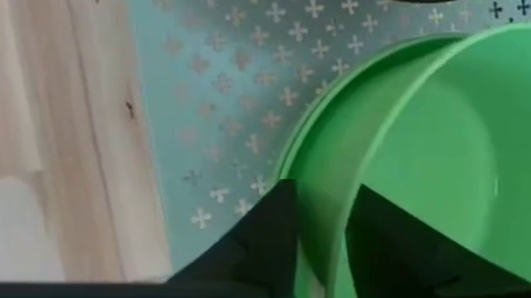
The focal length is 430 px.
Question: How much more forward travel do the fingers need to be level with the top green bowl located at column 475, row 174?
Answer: 4.1 centimetres

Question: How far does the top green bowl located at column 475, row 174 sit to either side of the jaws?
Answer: 6.1 centimetres to the right

